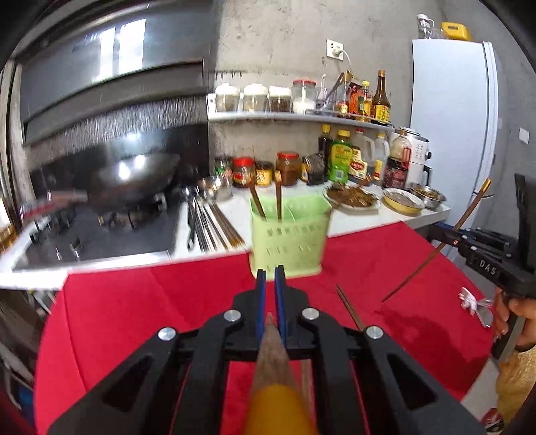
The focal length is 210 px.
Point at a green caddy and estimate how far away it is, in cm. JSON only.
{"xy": [287, 234], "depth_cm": 34.4}
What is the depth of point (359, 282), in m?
0.378
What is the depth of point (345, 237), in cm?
51.1
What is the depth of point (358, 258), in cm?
44.1
